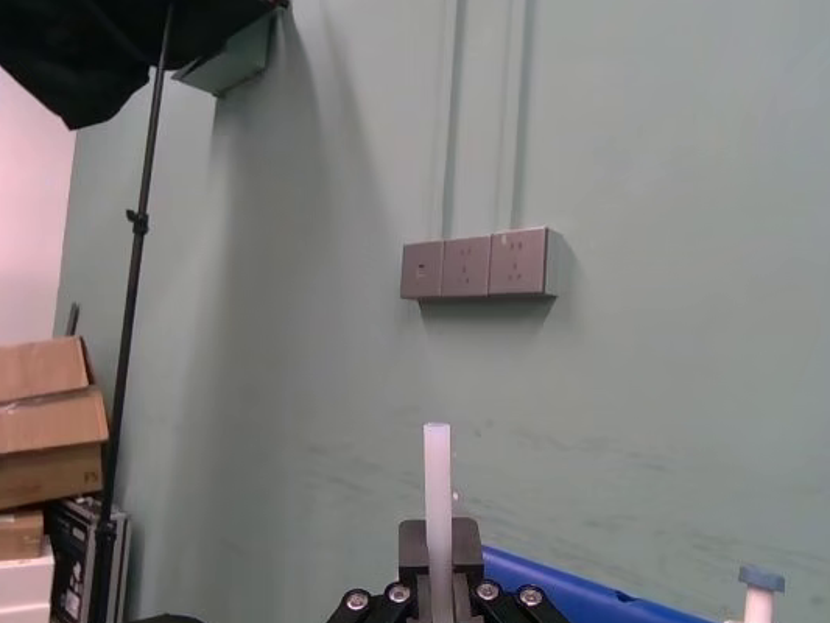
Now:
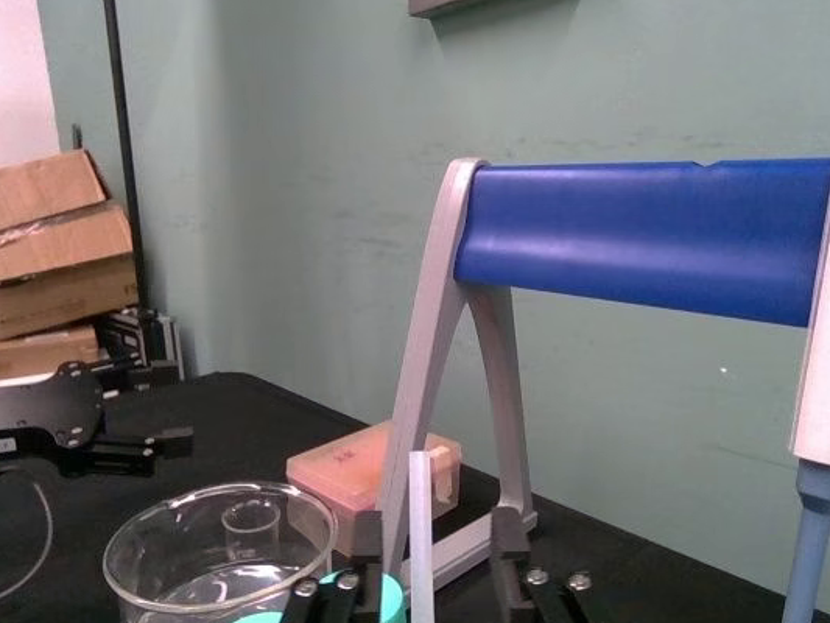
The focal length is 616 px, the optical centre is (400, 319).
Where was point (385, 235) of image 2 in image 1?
[355, 480]
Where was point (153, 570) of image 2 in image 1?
out of view
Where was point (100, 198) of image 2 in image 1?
[83, 384]
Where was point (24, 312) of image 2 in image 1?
out of view
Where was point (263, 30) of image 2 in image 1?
[270, 271]
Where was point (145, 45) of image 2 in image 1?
[159, 255]
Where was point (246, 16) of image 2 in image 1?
[256, 256]
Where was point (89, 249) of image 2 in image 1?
[59, 434]
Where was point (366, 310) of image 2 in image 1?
[327, 549]
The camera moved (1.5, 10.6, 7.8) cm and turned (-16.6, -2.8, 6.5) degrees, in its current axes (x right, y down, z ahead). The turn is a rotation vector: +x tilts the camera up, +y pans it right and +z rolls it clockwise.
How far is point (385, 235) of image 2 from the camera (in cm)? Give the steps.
Same point in image 1: (355, 480)
Lens distortion: small
Corrected for the turn = (355, 480) rotated by (16.6, 2.8, -6.5) degrees = (394, 300)
Disparity in y = 300 - 235 = 65 px
Pixels from centre = 300 - 319 = -19 px
Depth = (focal length * move down - pixels from centre * move ahead) / disparity = (616 * 10.6 - (-19) * 7.8) / 65 = (6529.6 - (-148.2)) / 65 = 6677.8 / 65 = 102.7 cm
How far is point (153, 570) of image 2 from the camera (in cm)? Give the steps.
Same point in image 1: out of view, so can't triangulate
Estimated depth ~ 27.5 cm
